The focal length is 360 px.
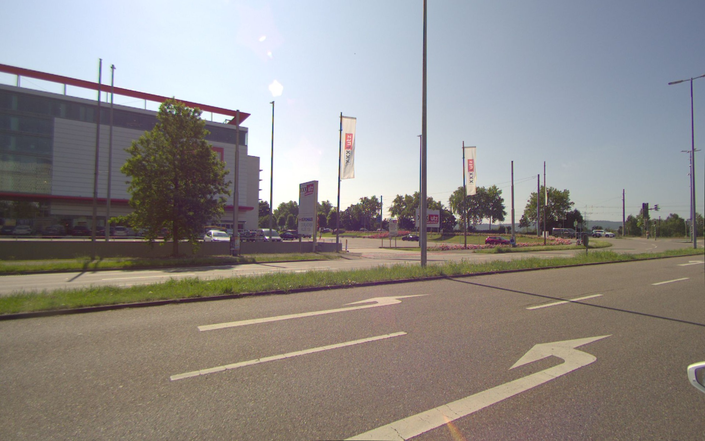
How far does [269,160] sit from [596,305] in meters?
31.0

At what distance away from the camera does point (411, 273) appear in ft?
33.1

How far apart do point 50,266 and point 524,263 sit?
20076 mm

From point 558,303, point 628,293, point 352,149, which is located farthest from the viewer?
point 352,149

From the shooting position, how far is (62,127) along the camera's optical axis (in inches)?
2624

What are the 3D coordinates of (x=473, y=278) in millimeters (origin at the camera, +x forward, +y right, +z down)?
(10277, 3352, 1501)

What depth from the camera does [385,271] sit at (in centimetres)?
1011

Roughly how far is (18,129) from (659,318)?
288 ft

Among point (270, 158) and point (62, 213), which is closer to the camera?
point (270, 158)

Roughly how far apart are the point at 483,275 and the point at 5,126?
277 ft

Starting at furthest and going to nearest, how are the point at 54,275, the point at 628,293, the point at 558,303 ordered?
the point at 54,275, the point at 628,293, the point at 558,303

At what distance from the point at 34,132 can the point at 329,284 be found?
81.7m

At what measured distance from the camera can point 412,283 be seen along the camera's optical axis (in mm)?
9228

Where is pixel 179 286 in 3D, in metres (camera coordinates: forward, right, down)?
(7.55, -3.67, 1.27)

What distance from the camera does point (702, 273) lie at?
481 inches

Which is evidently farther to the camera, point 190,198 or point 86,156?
point 86,156

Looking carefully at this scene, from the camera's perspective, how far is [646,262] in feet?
51.1

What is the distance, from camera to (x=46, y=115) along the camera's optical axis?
215ft

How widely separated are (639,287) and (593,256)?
836cm

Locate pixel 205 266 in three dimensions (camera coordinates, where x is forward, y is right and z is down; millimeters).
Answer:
(16391, -6795, 1912)

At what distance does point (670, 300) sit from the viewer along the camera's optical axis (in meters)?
7.43

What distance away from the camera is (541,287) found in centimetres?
891

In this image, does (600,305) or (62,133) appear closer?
(600,305)
